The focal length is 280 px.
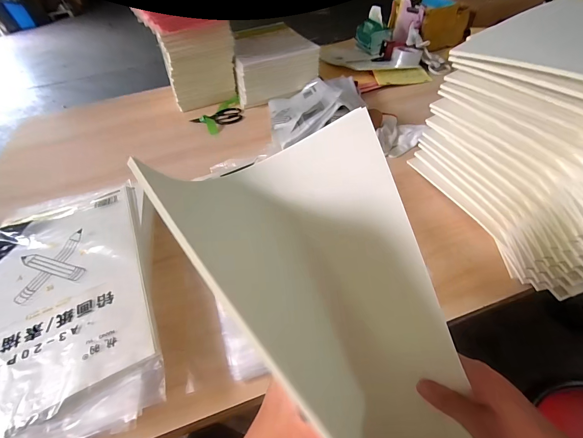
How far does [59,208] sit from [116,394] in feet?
1.41

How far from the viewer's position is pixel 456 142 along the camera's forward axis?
581 millimetres

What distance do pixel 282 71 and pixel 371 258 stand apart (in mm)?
852

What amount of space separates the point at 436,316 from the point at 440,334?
18 mm

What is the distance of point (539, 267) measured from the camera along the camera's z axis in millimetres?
451

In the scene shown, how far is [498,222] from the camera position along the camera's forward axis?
530 mm

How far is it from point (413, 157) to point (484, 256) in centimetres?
29.7

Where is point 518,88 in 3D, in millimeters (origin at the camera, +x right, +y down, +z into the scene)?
(357, -206, 436)

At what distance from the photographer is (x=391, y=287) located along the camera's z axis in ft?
0.89

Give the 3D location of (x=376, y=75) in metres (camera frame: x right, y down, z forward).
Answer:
(0.303, -0.510, 0.988)

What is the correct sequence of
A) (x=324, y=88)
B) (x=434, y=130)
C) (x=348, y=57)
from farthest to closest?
(x=348, y=57), (x=324, y=88), (x=434, y=130)

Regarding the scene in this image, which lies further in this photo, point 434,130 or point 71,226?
point 434,130

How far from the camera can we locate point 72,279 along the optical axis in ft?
1.62

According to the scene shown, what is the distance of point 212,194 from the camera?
27.0 centimetres

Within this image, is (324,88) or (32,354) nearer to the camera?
(32,354)

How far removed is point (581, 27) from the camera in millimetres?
677

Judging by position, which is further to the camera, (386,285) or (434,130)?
(434,130)

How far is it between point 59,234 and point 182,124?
62.0 cm

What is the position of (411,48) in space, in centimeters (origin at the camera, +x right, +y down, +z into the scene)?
(44.1, -62.7, 102.0)

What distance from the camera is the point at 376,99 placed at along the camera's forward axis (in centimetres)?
97.2

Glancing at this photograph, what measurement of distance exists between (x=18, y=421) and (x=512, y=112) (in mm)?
841

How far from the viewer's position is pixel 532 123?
0.43 metres

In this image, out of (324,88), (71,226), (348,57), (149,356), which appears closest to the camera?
(149,356)
